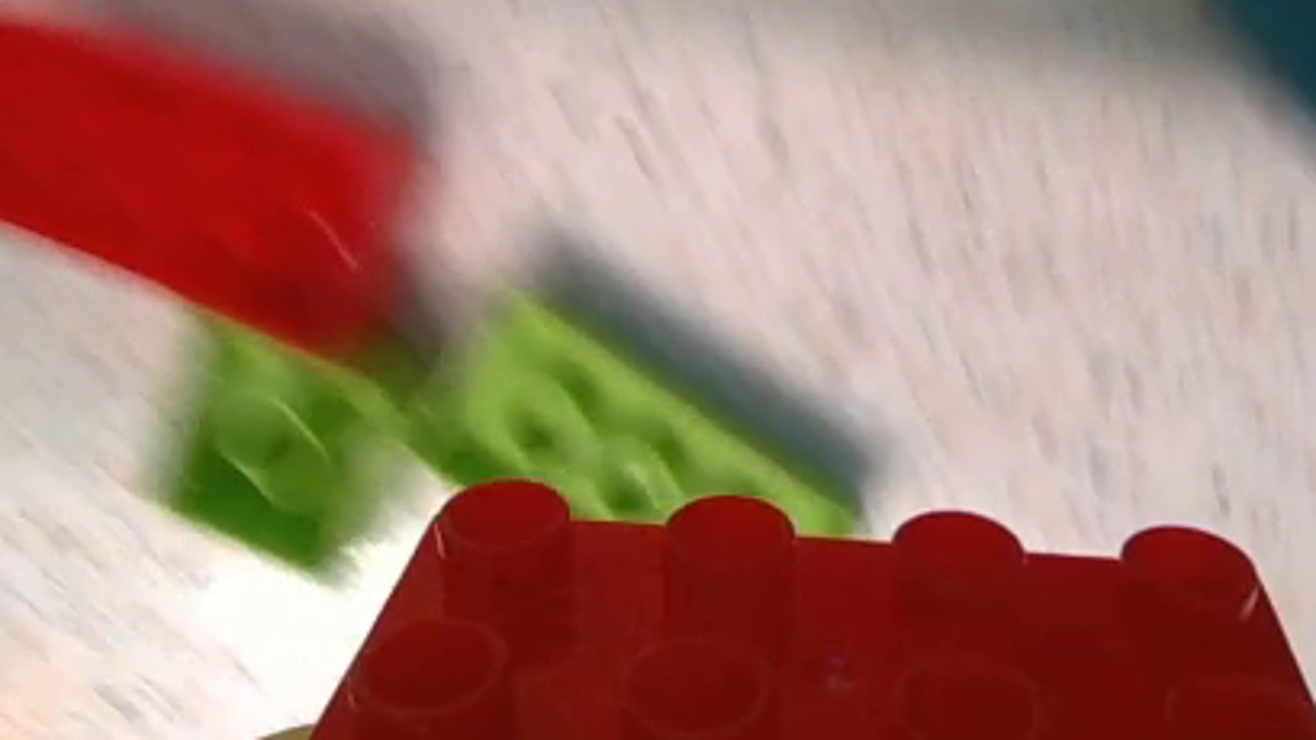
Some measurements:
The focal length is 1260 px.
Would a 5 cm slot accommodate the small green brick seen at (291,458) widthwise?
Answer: Yes
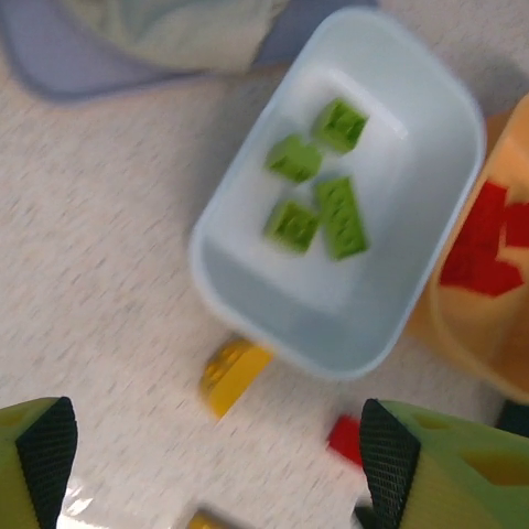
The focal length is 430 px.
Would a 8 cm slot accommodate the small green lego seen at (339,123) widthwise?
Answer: Yes
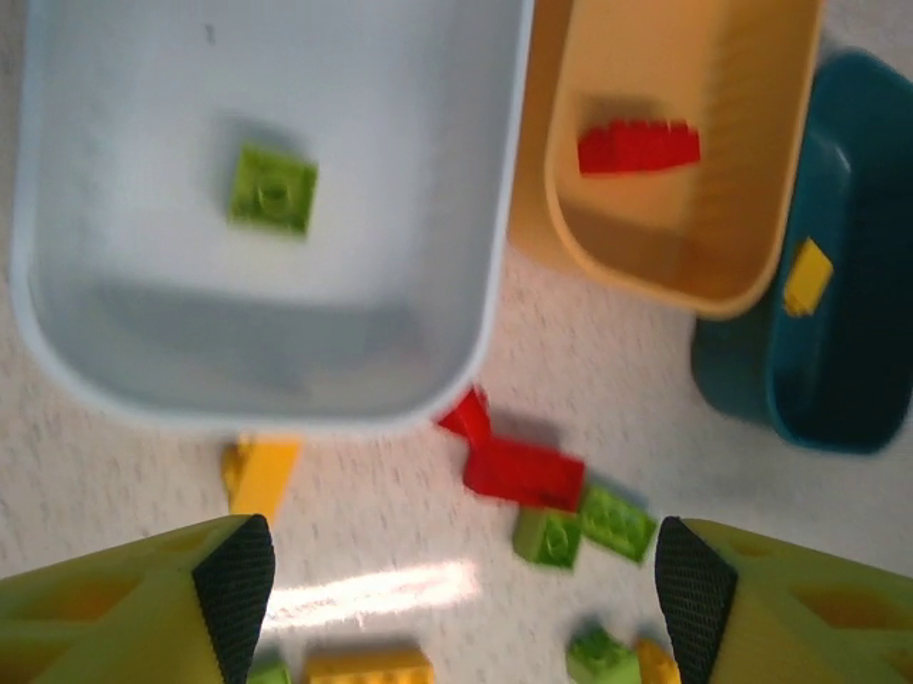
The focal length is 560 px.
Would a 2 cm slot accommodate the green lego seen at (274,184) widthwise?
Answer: No
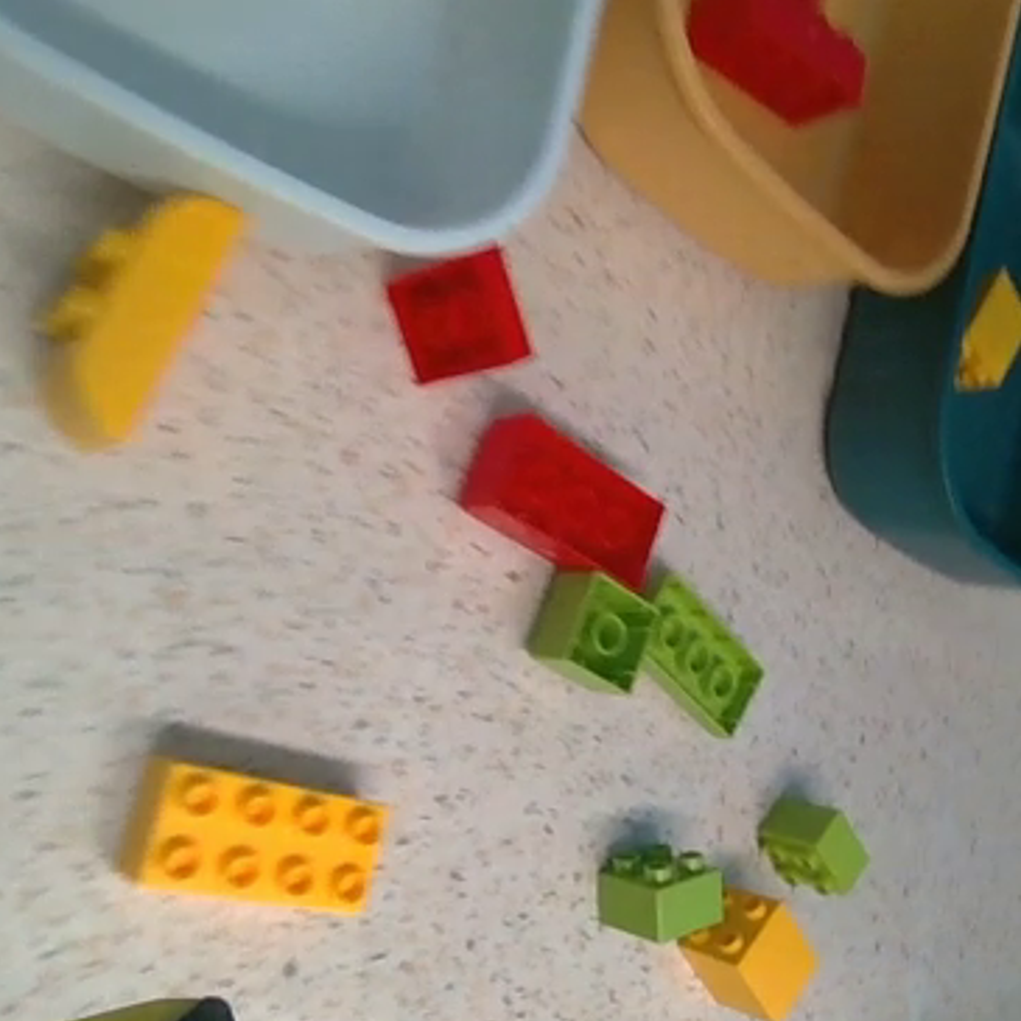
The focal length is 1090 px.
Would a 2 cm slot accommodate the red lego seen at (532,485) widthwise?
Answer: No
